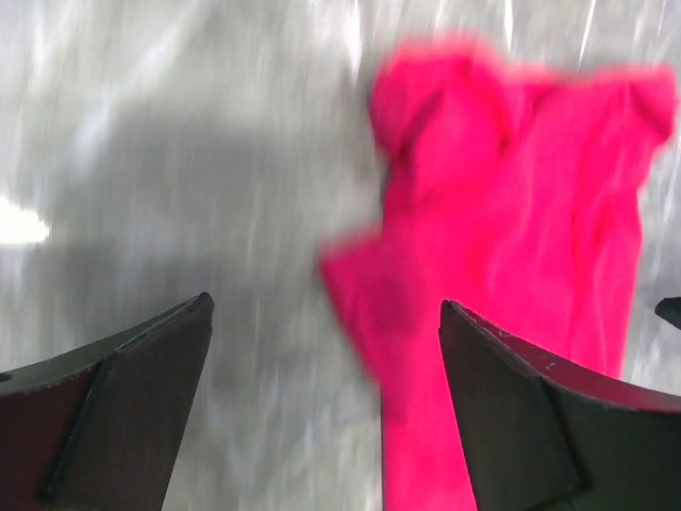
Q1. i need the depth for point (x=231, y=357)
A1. 16.0 cm

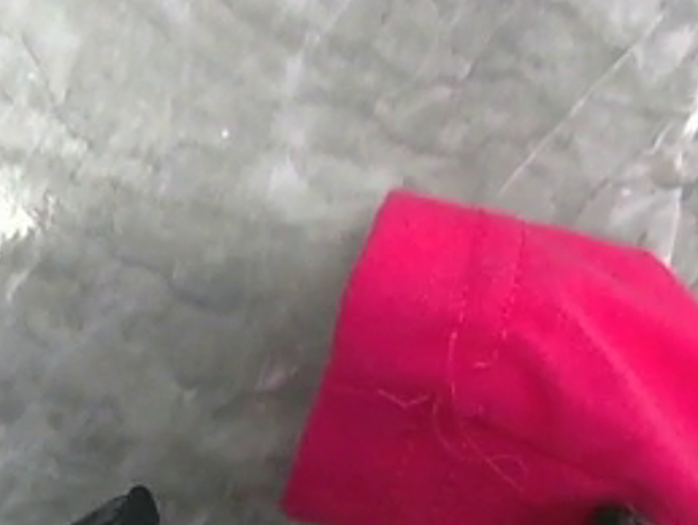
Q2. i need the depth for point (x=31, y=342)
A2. 15.0 cm

